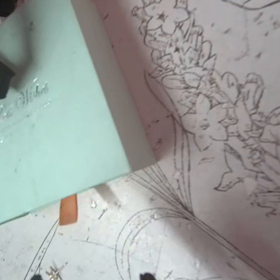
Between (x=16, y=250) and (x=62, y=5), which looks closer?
(x=62, y=5)

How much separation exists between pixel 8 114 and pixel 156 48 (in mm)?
81

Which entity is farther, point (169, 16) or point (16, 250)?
point (16, 250)

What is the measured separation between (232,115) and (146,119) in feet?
0.13

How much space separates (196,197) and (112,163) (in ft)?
0.16

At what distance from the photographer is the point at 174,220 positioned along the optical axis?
0.464ft

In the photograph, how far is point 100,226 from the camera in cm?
15.3

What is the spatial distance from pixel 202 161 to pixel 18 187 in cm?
9.0

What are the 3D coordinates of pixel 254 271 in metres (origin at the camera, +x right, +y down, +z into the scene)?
(0.048, 0.053, 0.132)

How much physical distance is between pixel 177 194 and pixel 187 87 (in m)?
0.05

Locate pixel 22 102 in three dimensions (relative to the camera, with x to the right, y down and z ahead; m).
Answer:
(-0.058, -0.017, 0.126)

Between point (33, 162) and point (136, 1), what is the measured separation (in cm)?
9.5

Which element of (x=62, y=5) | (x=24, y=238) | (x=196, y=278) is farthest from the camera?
(x=24, y=238)

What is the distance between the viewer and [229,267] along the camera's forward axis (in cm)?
13.5

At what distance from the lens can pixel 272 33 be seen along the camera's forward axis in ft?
0.42

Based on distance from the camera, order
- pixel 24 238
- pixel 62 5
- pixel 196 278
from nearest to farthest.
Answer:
1. pixel 62 5
2. pixel 196 278
3. pixel 24 238

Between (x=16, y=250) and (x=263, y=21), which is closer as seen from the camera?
(x=263, y=21)

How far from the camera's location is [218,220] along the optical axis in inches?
5.33

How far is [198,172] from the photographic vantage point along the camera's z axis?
0.14 m

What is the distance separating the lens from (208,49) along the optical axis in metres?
0.14

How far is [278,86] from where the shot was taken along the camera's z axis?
0.13 metres

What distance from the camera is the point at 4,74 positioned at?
4.56 inches

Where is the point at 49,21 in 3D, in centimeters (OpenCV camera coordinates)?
(-4.2, -5.1, 12.0)
